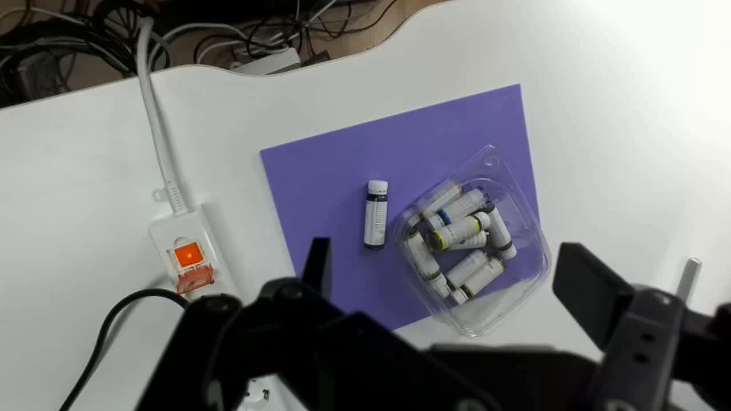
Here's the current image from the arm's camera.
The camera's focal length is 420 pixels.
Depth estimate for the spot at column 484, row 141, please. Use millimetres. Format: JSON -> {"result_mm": 520}
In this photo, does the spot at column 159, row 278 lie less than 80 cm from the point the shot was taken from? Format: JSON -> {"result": true}
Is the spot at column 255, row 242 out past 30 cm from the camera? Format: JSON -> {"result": true}
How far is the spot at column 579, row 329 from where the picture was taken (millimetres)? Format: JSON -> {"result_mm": 623}
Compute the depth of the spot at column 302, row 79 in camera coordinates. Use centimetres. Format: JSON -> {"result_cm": 45.0}
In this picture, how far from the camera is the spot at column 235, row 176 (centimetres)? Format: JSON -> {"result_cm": 45.2}
